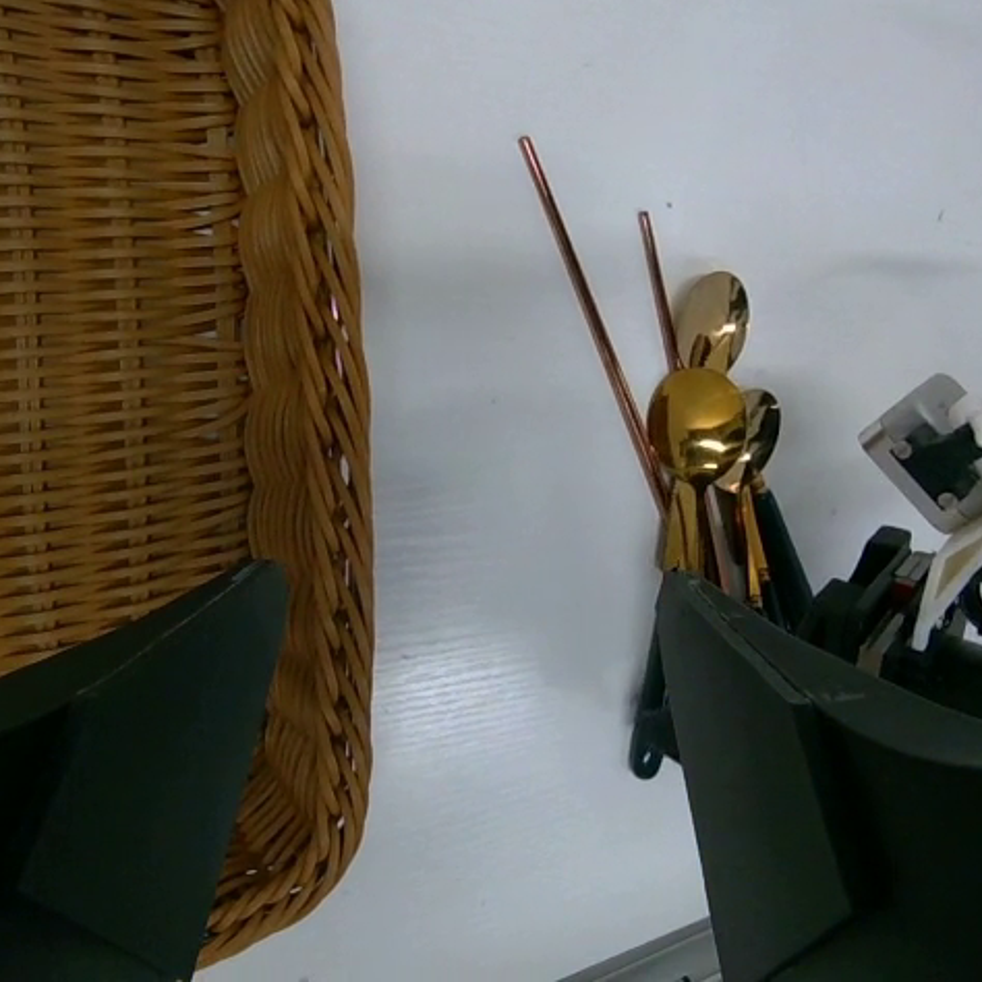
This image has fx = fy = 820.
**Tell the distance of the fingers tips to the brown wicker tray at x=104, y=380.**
14.8 cm.

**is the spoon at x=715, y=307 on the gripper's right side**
Yes.

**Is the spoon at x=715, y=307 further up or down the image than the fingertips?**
Up.

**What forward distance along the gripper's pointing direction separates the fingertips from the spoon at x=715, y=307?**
18.5 cm.

